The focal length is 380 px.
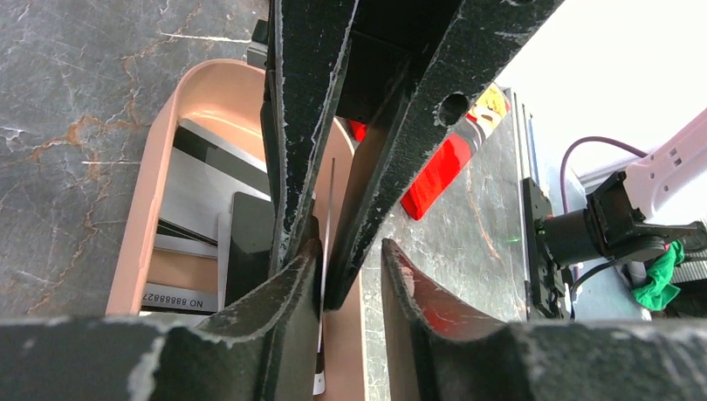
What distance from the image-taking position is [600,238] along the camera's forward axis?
0.428 m

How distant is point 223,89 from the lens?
0.189 m

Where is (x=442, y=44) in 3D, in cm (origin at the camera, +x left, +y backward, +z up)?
(-2.1, -9.0, 3.7)

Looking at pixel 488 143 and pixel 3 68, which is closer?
pixel 3 68

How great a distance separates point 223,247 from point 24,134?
0.089m

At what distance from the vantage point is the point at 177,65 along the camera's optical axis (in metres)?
0.206

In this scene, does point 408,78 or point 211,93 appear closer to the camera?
point 408,78

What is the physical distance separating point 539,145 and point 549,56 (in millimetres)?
148

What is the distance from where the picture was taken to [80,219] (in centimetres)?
15.1

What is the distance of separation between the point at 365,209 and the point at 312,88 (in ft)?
0.126

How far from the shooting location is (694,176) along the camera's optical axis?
322mm

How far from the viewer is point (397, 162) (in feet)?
0.356

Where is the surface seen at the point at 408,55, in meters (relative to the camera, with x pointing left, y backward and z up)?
(-0.018, -0.122, 0.047)

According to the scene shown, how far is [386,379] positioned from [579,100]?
2.108 feet

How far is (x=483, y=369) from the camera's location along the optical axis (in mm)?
43

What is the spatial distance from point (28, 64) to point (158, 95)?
5.1 centimetres

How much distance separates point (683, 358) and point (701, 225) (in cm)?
45.6

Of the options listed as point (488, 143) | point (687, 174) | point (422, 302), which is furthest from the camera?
point (488, 143)

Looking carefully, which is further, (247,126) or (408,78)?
(247,126)

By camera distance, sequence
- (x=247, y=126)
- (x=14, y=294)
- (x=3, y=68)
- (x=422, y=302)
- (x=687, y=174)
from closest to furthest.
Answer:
1. (x=422, y=302)
2. (x=14, y=294)
3. (x=3, y=68)
4. (x=247, y=126)
5. (x=687, y=174)

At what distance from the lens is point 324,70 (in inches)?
3.77

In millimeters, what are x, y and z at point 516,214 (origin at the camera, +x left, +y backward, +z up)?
(-207, -477, -18)

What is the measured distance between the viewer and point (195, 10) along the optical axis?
0.748 ft
